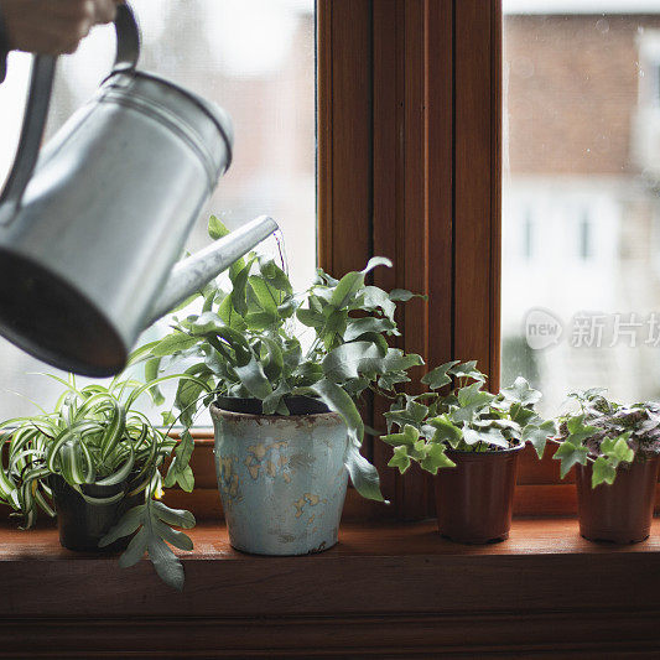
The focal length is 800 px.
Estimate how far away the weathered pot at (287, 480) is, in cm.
93.8
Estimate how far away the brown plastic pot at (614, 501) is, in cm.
100.7
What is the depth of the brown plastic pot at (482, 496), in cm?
99.6
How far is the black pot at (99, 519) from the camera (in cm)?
96.3
